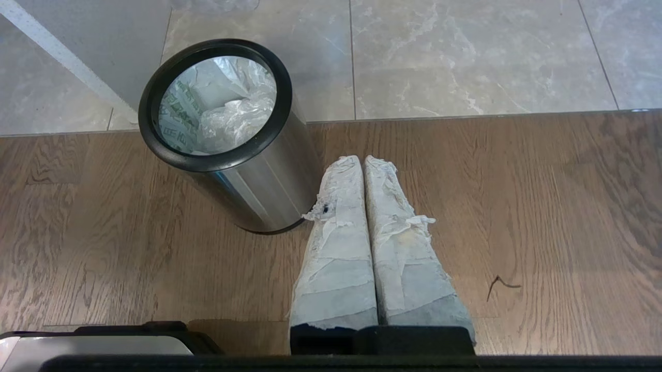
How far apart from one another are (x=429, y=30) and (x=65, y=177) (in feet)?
3.214

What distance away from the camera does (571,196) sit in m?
0.713

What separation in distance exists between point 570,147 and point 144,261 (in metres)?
0.976

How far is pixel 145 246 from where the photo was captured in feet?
2.340

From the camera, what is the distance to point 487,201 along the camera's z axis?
715mm

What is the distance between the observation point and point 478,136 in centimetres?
76.8

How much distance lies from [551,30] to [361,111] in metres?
0.559

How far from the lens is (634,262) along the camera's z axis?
26.41 inches

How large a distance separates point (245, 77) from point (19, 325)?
2.289ft

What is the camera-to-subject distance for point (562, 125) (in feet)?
2.530

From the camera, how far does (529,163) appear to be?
74.2 cm

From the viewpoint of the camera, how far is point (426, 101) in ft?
2.646

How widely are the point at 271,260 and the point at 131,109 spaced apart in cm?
47.7

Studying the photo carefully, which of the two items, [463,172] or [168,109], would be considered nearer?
[168,109]

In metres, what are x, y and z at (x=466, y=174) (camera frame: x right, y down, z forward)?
(0.298, -0.026, 0.737)

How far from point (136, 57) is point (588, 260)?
1.085m

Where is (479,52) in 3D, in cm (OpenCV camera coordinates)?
(37.7, -34.4, 84.9)

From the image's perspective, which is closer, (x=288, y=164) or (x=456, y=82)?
(x=288, y=164)

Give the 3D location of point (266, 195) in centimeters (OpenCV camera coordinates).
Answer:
(-10.2, 1.3, 51.4)

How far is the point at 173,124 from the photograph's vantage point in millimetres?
473

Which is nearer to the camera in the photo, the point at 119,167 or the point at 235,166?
the point at 235,166
